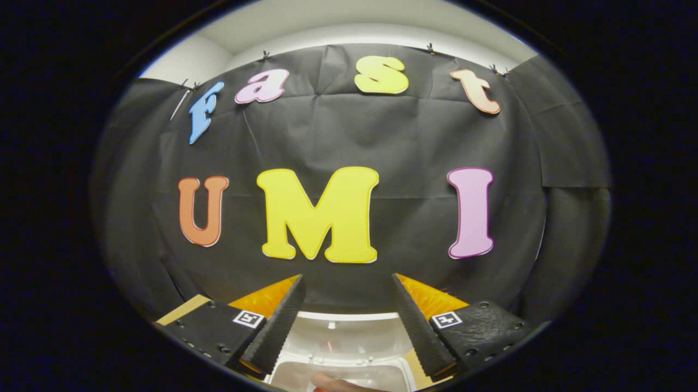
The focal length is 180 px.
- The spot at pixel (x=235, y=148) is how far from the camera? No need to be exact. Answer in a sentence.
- The spot at pixel (x=235, y=148) appears at a camera distance of 477 mm.
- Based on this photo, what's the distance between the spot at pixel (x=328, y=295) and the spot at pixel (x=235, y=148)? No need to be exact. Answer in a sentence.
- As the crow flies, the spot at pixel (x=328, y=295) to the spot at pixel (x=235, y=148) is 631 mm.
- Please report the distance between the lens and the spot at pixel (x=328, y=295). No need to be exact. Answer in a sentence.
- From the viewpoint of this photo, the spot at pixel (x=328, y=295) is 465 mm away.
